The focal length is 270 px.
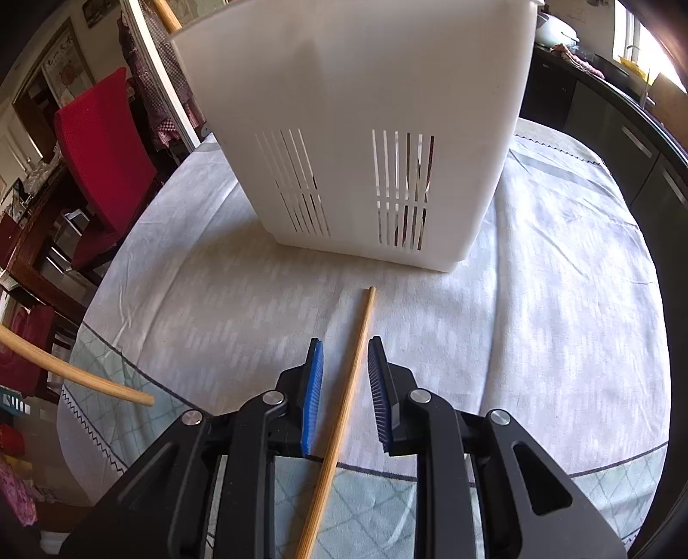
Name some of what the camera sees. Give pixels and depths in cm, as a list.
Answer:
- loose chopstick (348, 387): 13.3 cm

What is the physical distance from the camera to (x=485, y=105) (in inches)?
2.42

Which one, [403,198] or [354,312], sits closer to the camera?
[403,198]

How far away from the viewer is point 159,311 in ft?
0.586

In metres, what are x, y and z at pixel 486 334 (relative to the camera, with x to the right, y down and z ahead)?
(0.084, 0.030, 0.136)

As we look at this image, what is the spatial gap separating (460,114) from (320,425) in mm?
152

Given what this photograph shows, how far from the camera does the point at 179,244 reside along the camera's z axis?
0.212 metres

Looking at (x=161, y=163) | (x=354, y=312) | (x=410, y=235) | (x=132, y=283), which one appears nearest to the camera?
(x=410, y=235)

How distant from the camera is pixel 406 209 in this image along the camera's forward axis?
0.399 ft

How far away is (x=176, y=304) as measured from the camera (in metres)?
0.179

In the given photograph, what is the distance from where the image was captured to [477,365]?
0.423 ft

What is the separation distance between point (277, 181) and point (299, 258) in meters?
0.065

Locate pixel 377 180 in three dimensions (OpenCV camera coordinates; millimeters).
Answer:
(16, -45, 109)

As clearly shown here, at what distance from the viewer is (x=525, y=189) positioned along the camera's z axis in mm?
187

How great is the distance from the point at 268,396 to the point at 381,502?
0.090 meters

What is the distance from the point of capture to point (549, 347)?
12.3cm

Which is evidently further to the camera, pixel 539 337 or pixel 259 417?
pixel 539 337

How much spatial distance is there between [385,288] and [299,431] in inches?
4.23
